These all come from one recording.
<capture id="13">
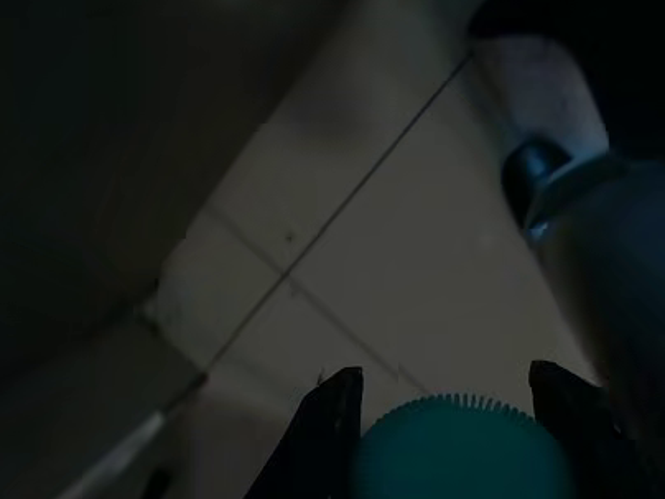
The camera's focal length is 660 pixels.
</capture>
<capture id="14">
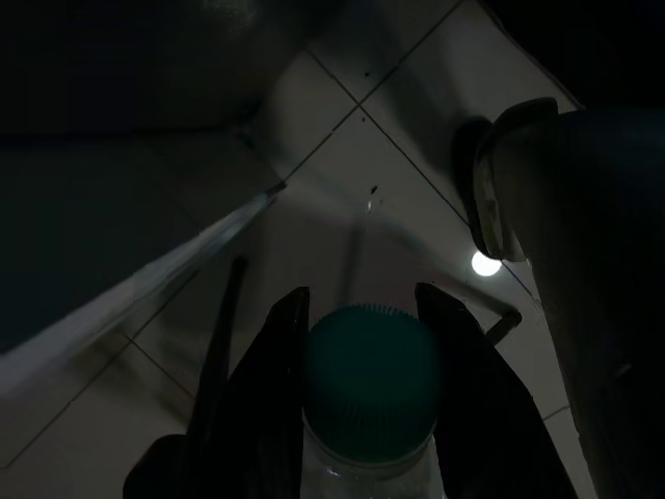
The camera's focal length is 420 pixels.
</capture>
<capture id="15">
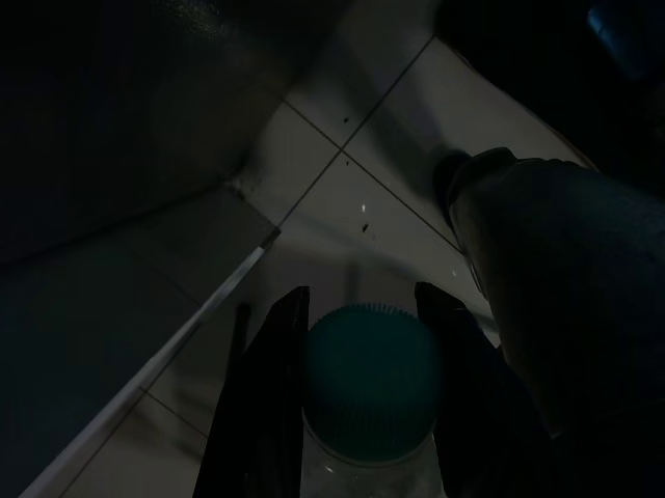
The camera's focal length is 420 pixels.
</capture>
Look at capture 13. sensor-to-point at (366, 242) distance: 68 centimeters
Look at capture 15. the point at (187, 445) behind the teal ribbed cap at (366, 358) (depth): 70 centimeters
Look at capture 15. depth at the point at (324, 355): 8 centimeters
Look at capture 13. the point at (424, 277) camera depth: 67 centimeters
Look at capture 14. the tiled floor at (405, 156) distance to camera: 61 centimeters
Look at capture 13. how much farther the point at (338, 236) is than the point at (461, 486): 61 centimeters
